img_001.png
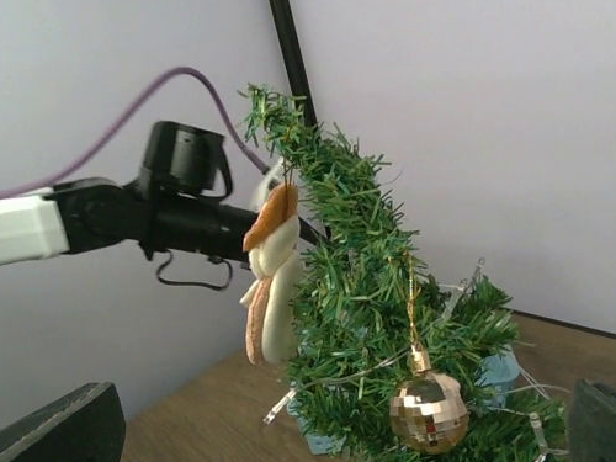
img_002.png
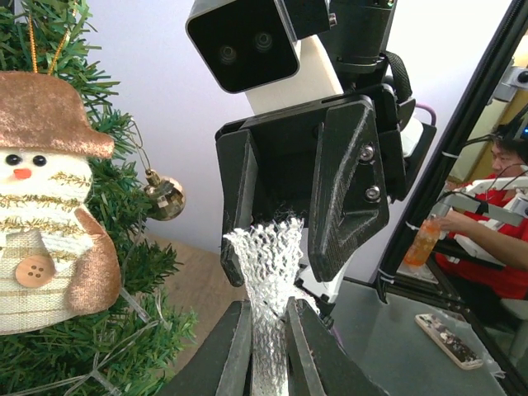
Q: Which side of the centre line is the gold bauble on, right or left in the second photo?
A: left
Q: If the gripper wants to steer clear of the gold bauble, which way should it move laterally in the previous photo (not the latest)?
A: left
